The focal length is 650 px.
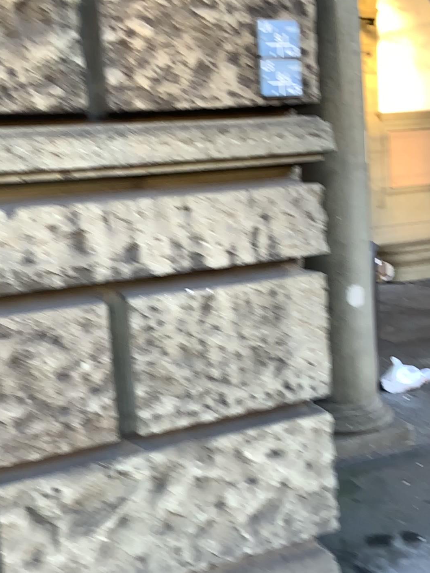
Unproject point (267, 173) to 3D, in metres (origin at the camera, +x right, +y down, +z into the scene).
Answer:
(0.18, -0.38, 2.17)

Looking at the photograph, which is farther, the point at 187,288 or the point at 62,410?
the point at 187,288

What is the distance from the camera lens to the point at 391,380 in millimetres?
4905

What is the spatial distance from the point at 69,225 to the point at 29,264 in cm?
16

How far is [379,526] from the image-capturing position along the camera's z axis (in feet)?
9.60

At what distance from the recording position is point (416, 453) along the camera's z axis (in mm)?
3661

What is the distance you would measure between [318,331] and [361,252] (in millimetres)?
1465

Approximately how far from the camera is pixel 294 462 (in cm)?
229

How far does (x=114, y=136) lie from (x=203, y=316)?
63cm

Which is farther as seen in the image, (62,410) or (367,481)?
(367,481)

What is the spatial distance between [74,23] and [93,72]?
142mm

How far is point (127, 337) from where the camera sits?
201cm

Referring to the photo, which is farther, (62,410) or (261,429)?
(261,429)

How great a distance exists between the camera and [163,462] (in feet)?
6.93

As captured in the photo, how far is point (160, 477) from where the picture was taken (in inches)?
83.1

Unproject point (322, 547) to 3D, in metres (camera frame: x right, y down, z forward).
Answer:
(0.44, 1.07, 2.69)

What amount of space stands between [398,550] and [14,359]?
71.9 inches

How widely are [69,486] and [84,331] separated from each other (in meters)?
0.49

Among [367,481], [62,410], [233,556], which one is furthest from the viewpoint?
[367,481]

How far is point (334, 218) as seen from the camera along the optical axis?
3.49 meters

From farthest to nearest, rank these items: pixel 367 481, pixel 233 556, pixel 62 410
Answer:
pixel 367 481
pixel 233 556
pixel 62 410

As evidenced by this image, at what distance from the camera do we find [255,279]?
2.20m

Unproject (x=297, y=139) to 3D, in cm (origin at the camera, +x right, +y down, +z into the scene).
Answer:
(27, -48, 210)
